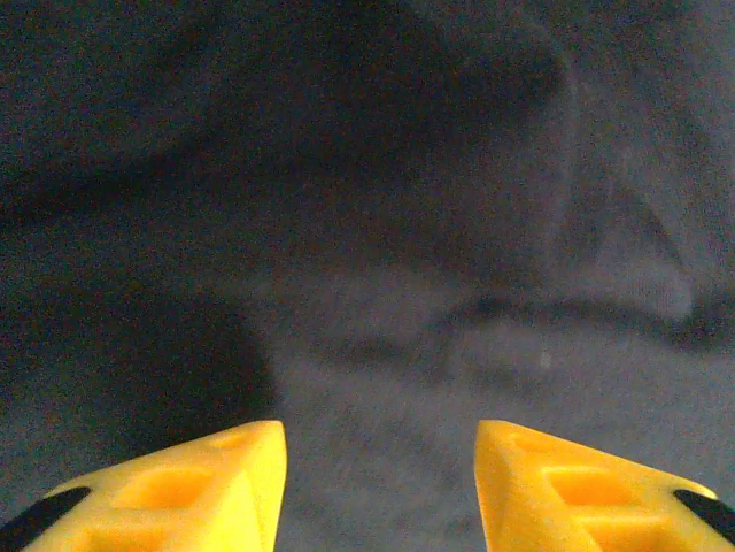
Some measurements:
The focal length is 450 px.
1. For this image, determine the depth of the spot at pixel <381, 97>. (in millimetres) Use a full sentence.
The distance from the camera to the spot at pixel <381, 97> is 81 mm.
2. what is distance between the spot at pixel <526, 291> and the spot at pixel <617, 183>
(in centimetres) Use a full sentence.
From the spot at pixel <526, 291> to the spot at pixel <617, 183> it is 3.4 cm.
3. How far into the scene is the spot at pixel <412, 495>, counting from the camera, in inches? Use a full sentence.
The camera is separated from the spot at pixel <412, 495> by 5.3 in.
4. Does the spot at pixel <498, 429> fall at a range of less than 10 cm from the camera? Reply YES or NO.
YES
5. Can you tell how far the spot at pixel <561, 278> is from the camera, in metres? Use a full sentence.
Seen from the camera, the spot at pixel <561, 278> lies at a depth of 0.118 m.
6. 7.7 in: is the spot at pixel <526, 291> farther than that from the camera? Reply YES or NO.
NO
